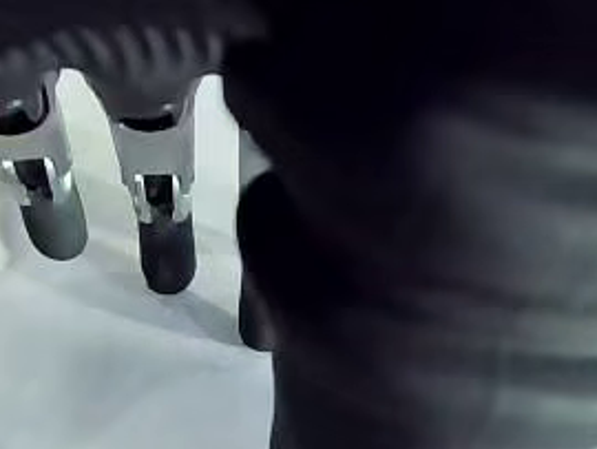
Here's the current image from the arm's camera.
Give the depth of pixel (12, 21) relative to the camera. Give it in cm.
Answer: Around 8.7 centimetres.
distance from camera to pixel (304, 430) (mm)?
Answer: Roughly 74 millimetres from the viewpoint.
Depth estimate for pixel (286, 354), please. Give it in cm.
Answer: The depth is 7.2 centimetres.
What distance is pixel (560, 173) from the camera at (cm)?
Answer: Approximately 5.2 centimetres.
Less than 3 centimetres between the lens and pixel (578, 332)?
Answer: Nope
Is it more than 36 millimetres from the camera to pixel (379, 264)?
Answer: Yep
